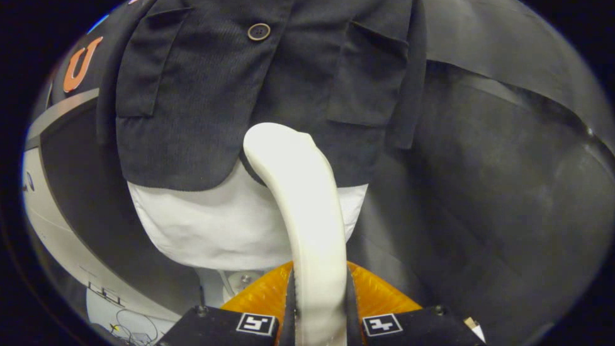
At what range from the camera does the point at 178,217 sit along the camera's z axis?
0.587 feet

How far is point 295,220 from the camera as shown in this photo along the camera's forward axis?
11.3 centimetres

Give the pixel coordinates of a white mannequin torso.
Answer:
[220,227]

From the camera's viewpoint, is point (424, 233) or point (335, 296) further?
point (424, 233)

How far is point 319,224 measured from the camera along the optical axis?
0.369ft

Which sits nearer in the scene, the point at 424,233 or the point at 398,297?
the point at 398,297

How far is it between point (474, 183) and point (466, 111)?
0.176m

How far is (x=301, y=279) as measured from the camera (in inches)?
3.94

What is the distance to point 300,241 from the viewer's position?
4.30 inches

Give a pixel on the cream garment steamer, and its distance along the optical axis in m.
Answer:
[307,217], 0.113 m

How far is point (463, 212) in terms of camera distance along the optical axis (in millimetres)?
332

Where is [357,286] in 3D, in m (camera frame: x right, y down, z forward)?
(0.028, 0.077, 0.099)

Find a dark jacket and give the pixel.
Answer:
(270, 73)

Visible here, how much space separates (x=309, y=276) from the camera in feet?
0.326

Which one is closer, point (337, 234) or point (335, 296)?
point (335, 296)

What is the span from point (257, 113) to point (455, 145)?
40.8cm

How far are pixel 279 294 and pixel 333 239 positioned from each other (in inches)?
1.92

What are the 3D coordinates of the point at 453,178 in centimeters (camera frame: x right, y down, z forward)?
(32.1, 0.8, 36.3)

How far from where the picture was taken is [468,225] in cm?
31.4

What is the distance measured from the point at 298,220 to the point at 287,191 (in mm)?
20
